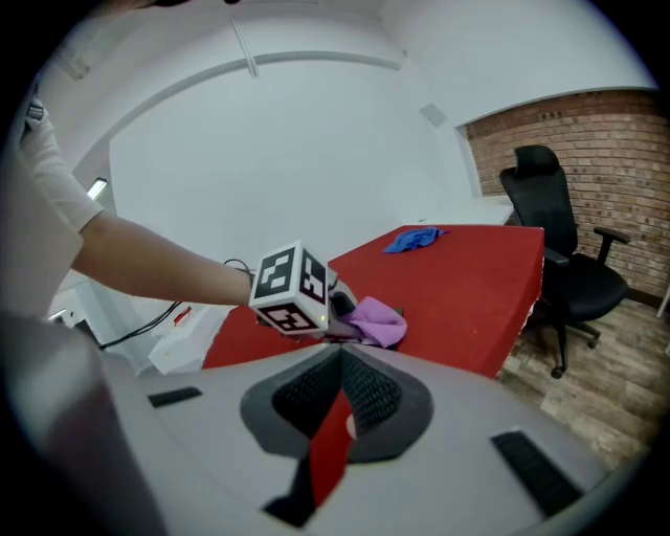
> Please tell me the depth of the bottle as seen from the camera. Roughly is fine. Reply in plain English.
The camera can't see the bottle from here.
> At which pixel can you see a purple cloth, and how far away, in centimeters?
(376, 322), 26 cm
